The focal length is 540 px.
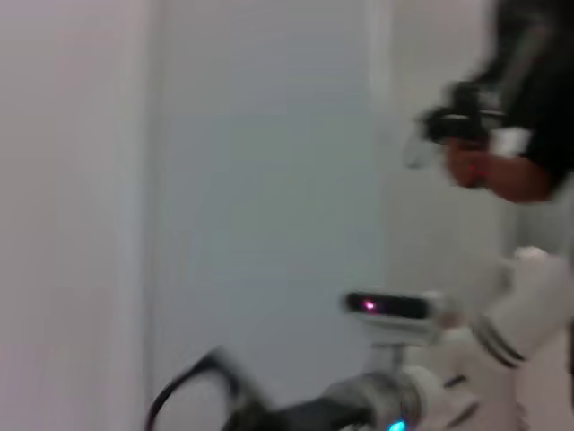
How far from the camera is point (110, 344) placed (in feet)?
2.55

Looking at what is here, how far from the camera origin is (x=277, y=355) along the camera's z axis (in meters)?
0.85

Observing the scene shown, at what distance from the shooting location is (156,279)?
0.91 metres

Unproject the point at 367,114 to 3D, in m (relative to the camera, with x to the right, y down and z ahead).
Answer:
(0.137, -0.165, 0.867)

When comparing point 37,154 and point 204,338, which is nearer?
point 37,154

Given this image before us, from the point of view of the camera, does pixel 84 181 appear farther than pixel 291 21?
No

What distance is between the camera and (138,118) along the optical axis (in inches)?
35.16

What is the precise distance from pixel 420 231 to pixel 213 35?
1.09 meters

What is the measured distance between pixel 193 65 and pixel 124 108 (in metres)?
0.14

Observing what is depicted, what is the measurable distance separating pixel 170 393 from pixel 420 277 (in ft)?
3.58

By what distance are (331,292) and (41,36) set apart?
53.0cm

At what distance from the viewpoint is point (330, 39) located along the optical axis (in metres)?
0.89

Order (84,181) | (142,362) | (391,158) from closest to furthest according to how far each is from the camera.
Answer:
(84,181)
(142,362)
(391,158)

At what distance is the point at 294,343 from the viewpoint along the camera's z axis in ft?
2.78

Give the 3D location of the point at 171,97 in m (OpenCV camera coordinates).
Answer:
(-0.185, -0.205, 0.929)

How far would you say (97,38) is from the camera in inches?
31.61

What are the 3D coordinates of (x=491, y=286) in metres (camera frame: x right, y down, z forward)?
(0.676, 0.219, 1.764)

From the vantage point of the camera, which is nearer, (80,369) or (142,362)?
(80,369)

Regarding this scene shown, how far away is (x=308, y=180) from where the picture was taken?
0.87 meters

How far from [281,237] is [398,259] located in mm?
989

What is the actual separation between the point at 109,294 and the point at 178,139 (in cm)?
28.6

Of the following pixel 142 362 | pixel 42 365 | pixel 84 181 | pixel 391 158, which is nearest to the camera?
pixel 42 365

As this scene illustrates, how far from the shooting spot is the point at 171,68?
3.054ft
